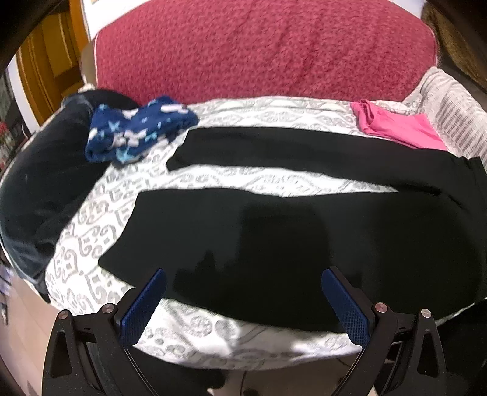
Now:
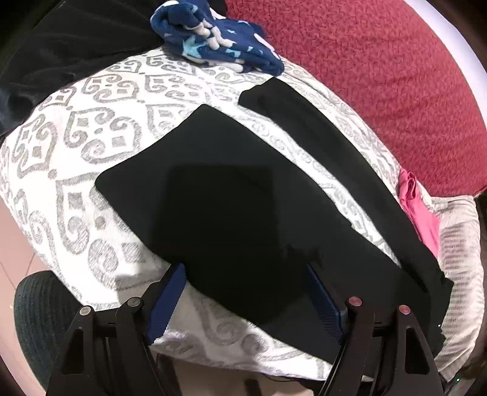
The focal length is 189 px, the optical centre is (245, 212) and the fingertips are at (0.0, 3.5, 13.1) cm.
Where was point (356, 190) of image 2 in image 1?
[297, 163]
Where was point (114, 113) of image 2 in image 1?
[100, 226]
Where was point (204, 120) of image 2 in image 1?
[144, 202]
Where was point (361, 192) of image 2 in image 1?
[302, 161]
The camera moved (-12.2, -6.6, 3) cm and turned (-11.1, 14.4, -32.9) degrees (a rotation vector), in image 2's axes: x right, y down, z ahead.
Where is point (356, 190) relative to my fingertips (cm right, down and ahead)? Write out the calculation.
In image 1: (297, 163)
Lens distortion: too large to triangulate
Estimated depth ~ 25.2 cm
Right of the camera ~ 17.1 cm
Down from the camera ~ -3.4 cm
Offset = (right, down, depth) - fingertips = (17.1, -3.4, 25.2) - (0.0, 3.5, 13.1) = (17.1, -6.9, 12.1) cm
Between the fingers? no
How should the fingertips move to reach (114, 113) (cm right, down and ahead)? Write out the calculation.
In image 1: (100, 226)
Lens distortion: too large to triangulate
Estimated depth ~ 13.9 cm
Right of the camera ~ -13.6 cm
Down from the camera ~ -10.2 cm
Offset = (right, down, depth) - fingertips = (-13.6, -10.2, 13.9) - (0.0, 3.5, 13.1) = (-13.6, -13.7, 0.8) cm
Between the fingers? no
